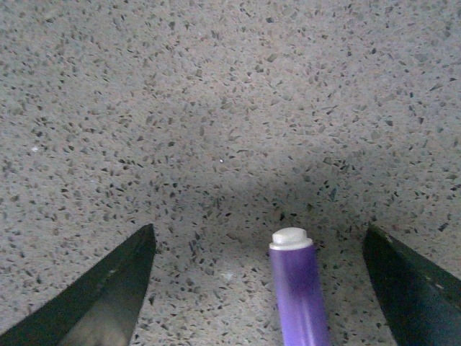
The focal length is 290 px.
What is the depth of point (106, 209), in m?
0.12
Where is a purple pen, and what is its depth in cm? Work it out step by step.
Location: (292, 250)
Endpoints: (276, 292), (319, 284)
Apparent span = sqrt((319 - 276)^2 + (292 - 284)^2) = 44 px
Real span ≈ 1.5 cm
Depth = focal length * real span / apparent span = 290 * 1.5 / 44 = 9.9 cm
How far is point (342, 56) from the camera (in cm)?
11.6
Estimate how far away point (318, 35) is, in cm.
11.8
